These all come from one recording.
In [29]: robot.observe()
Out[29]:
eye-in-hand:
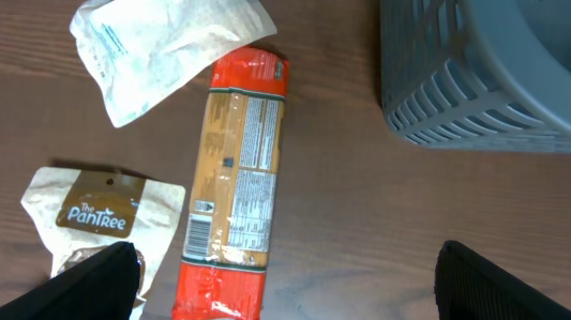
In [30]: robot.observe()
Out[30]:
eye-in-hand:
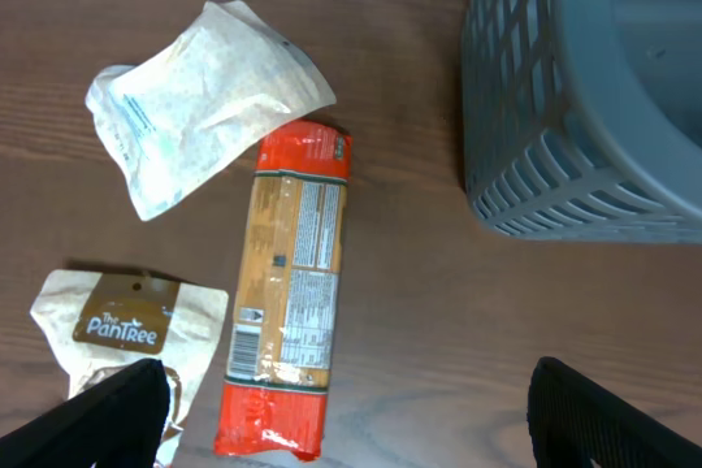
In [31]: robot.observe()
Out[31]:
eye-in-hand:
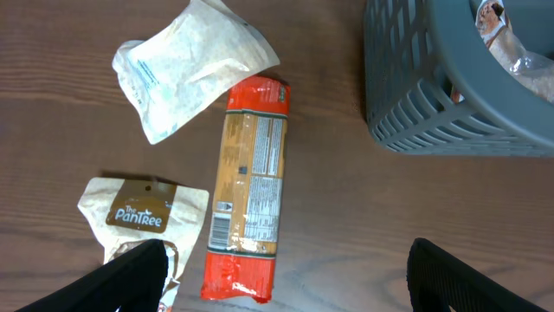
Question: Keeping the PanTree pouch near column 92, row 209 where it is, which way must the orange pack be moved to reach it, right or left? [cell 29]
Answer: Left.

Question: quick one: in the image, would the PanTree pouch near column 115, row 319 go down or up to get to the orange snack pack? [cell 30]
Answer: Down.

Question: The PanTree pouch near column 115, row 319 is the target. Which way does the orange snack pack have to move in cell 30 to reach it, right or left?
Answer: Left.

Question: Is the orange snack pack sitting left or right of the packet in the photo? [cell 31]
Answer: Right.

